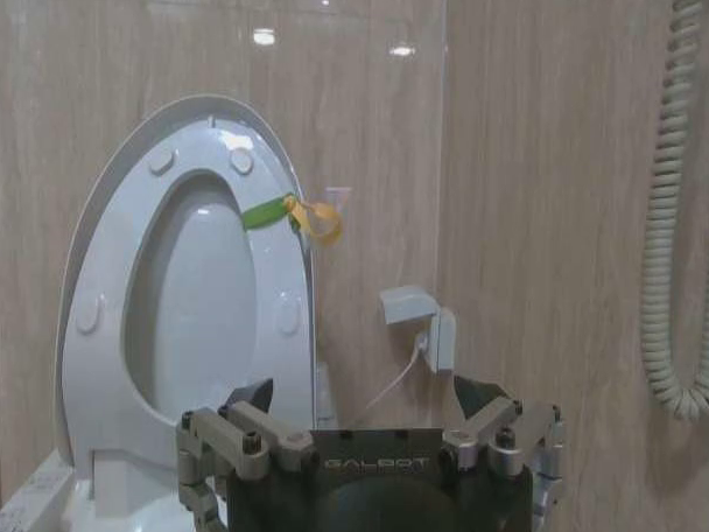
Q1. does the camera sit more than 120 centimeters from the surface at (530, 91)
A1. no

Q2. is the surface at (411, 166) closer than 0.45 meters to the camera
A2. no

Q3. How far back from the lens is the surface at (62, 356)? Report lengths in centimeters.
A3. The surface at (62, 356) lies at roughly 53.7 centimeters from the camera.

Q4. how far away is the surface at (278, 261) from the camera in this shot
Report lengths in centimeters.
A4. The z-distance from the camera to the surface at (278, 261) is 59.0 centimeters.

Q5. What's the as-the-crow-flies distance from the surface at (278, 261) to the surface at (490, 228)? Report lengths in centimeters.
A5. The surface at (278, 261) and the surface at (490, 228) are 37.0 centimeters apart.

